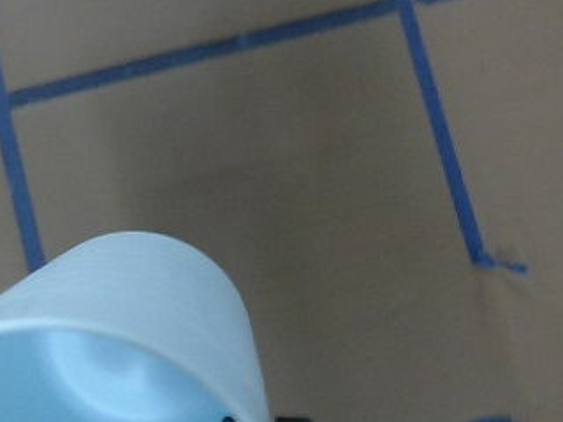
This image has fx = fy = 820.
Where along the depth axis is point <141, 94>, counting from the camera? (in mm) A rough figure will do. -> 453 millimeters
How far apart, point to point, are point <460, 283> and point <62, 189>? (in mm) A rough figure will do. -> 229 millimeters
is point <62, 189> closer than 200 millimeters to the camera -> Nope
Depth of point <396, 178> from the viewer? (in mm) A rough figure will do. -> 472 millimeters
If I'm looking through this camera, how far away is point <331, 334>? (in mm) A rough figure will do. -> 458 millimeters
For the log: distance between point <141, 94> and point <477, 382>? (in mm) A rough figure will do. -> 247 millimeters
